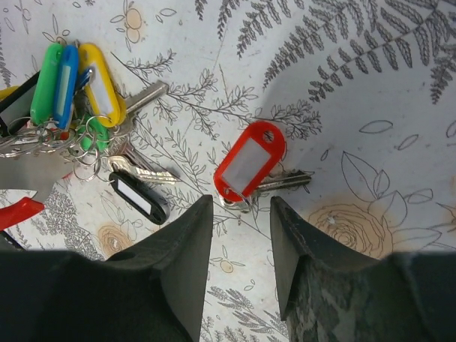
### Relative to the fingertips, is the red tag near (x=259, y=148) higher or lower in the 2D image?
higher

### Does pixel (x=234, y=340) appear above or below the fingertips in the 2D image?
below

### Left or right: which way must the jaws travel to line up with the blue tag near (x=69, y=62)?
left

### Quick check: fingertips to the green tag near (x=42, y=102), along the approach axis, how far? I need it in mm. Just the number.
49

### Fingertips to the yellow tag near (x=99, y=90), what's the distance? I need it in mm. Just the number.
106

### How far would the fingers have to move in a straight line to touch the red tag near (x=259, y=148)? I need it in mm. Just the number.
30

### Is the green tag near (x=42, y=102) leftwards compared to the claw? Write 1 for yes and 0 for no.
1

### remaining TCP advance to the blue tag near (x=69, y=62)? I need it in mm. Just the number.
66

